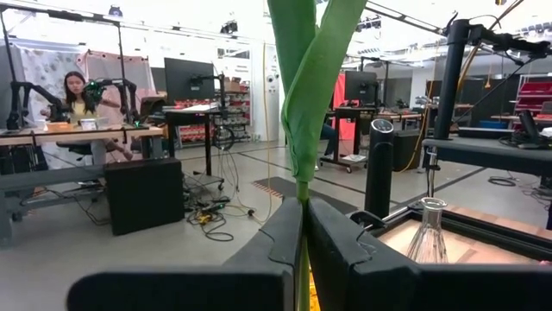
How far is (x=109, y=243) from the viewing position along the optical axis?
2186 millimetres

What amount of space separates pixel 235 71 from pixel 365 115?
3.03 meters

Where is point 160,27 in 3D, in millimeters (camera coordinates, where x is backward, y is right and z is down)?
(-4786, -2030, -2255)

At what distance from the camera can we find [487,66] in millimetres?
4902

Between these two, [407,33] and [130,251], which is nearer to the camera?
[130,251]

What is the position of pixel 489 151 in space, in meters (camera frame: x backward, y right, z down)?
(-0.814, 0.621, -0.019)

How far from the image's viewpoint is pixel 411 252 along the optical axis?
0.41 metres

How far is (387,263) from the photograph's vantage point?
5.8 cm

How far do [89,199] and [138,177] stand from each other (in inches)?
31.30

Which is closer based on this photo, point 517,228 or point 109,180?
point 517,228

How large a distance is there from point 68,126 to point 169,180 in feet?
3.10

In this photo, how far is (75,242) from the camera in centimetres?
219.1

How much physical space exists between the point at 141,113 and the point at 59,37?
181.0 centimetres

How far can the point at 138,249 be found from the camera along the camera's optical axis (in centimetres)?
210.8

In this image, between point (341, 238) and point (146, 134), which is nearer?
point (341, 238)

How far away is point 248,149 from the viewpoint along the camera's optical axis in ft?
18.18

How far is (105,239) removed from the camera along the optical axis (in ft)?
7.31

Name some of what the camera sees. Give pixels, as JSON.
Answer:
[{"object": "stem", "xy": [302, 260]}, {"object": "person", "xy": [76, 93]}]
